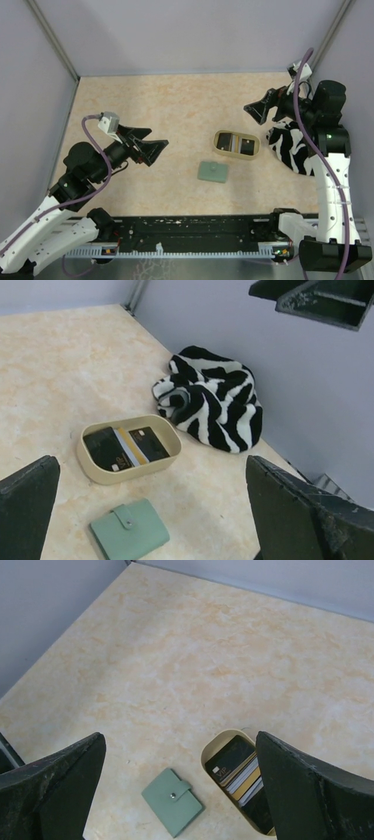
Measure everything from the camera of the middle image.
Operator: From the camera's point of view, is the card holder at pixel (130, 533) or the cards at pixel (124, 447) farther away? Answer in a sentence.
Robot: The cards are farther.
Operator: Point (5, 349) farther than point (267, 512) by (cm)? Answer in a sentence.
Robot: It's 48.3 centimetres farther away.
Operator: depth of point (242, 508)
In cm, please. Tell me briefly.
Robot: Around 64.2 centimetres.
